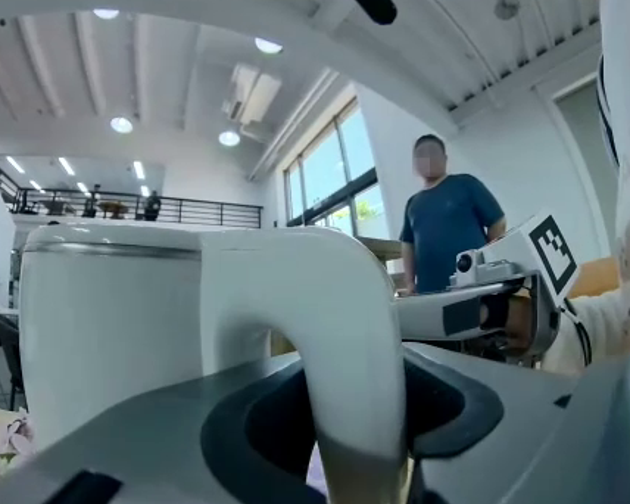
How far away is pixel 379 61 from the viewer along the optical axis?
1017 millimetres

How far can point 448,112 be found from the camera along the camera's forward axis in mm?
1447

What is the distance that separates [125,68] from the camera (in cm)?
139.7

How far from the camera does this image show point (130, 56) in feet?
4.282

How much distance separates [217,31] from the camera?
1.388 m
